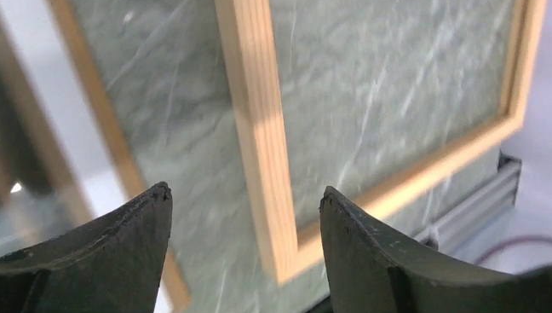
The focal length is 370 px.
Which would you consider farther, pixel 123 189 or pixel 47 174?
pixel 123 189

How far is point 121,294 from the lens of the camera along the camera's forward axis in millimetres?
94

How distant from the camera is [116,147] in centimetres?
17.2

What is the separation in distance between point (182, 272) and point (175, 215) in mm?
41

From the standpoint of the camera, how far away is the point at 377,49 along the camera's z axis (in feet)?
0.866

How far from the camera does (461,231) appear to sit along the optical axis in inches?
17.56

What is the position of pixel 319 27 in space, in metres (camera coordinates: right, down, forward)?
(0.027, -0.080, 0.227)

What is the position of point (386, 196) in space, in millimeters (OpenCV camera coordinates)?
(89, 32, 302)

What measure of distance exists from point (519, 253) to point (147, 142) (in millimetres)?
563

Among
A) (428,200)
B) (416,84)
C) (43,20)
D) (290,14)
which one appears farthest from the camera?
(428,200)

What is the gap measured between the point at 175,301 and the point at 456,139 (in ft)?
0.992

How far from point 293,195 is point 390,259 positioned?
184 millimetres

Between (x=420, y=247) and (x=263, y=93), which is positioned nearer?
(x=420, y=247)

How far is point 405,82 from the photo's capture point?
29.5cm

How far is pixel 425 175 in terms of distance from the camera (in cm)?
32.7

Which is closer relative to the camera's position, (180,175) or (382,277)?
(382,277)

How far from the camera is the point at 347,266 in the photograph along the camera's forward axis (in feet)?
0.344

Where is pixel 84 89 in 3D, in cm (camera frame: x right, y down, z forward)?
(-8.4, -2.9, 15.7)

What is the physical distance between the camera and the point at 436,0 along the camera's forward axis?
0.287 meters

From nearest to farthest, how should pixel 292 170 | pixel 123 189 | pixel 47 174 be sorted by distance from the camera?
1. pixel 47 174
2. pixel 123 189
3. pixel 292 170

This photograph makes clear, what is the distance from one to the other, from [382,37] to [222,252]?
18.6 centimetres

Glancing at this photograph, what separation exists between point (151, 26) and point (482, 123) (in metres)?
0.360

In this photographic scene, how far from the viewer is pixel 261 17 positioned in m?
0.179
